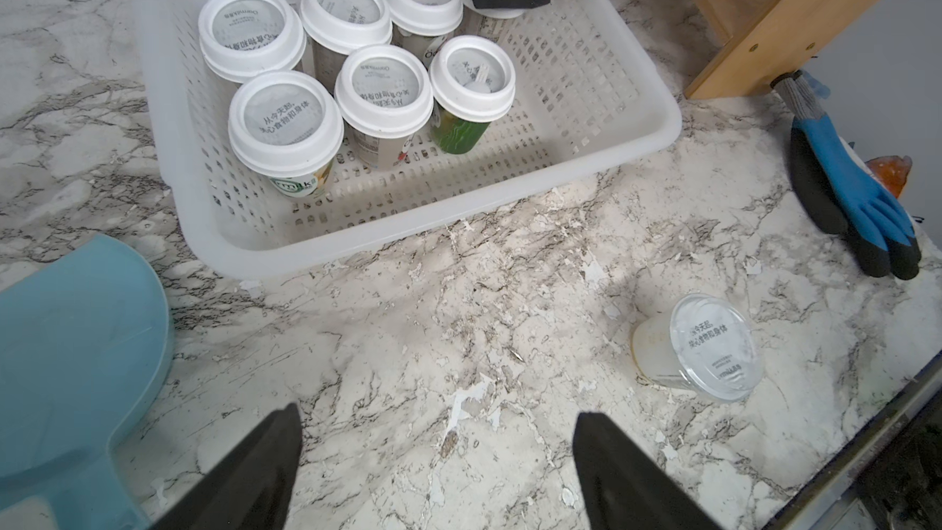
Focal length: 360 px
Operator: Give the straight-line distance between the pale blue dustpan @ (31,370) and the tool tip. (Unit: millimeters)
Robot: Around 285 mm to the pale blue dustpan @ (31,370).
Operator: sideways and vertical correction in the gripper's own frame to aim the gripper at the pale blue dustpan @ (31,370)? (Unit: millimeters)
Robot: To line the gripper up with the pale blue dustpan @ (31,370) in its own frame, it should move 253 mm left and 87 mm down.
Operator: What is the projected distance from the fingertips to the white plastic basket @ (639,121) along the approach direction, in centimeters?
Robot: 22.2 cm ahead.
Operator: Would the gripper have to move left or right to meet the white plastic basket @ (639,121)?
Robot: From what I can see, right.
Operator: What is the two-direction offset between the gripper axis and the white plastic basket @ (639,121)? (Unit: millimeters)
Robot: To line the gripper up with the white plastic basket @ (639,121) in its own frame, it should move 159 mm right and 30 mm up.
